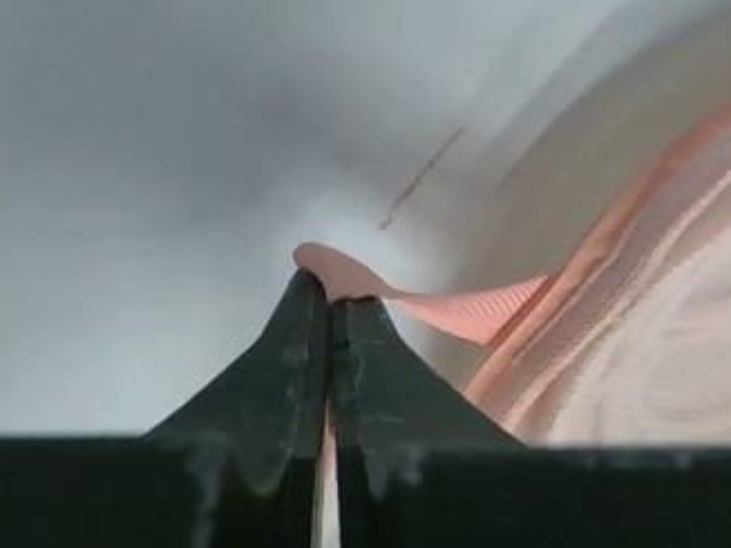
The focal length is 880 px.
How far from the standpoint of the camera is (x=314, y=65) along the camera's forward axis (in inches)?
5.44

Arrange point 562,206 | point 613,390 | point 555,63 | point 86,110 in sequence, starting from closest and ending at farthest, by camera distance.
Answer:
point 86,110 < point 555,63 < point 562,206 < point 613,390

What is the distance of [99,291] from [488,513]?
5.04 inches

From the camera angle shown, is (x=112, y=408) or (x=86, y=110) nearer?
(x=86, y=110)

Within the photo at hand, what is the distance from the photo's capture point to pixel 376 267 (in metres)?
0.170

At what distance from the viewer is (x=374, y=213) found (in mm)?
160

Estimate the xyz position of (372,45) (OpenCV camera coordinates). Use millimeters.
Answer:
(1, -37, 139)

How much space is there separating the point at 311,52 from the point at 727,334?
0.435 ft

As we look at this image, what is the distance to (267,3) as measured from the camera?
5.09 inches

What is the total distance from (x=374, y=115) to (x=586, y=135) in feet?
0.144

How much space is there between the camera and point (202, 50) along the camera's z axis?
0.130m

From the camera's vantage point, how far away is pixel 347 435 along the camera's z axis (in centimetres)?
8.2

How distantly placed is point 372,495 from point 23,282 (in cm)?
11.8

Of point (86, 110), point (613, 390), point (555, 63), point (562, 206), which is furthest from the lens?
point (613, 390)

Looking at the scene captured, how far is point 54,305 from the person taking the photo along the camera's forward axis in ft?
0.490

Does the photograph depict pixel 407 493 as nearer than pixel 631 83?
Yes

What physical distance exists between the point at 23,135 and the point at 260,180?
0.039 metres

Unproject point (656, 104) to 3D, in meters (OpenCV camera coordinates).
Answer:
(0.056, -0.033, 0.167)

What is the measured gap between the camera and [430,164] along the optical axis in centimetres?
15.7

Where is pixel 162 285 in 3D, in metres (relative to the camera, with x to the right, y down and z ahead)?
(-0.036, 0.002, 0.154)

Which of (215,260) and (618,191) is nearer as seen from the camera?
(215,260)

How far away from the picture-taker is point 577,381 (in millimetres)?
189

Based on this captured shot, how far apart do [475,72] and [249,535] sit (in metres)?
0.117
